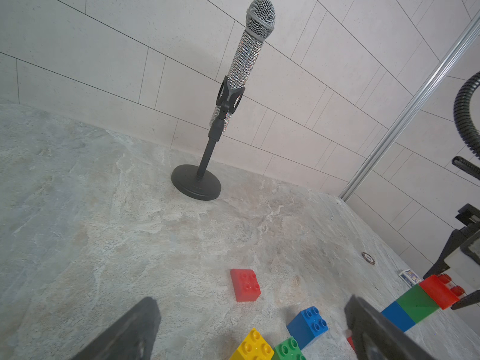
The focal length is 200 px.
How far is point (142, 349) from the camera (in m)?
0.071
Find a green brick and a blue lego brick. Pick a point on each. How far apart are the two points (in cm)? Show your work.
Green brick: at (419, 305), depth ≈ 30.0 cm
Blue lego brick: at (307, 326), depth ≈ 25.5 cm
Difference in the image plane ≈ 18.0 cm
Depth difference = 30.0 - 25.5 = 4.5 cm
Distance = sqrt(difference in the image plane^2 + depth difference^2) = sqrt(18.0^2 + 4.5^2) = 18.6 cm
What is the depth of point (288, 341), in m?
0.232
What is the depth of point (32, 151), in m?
0.307
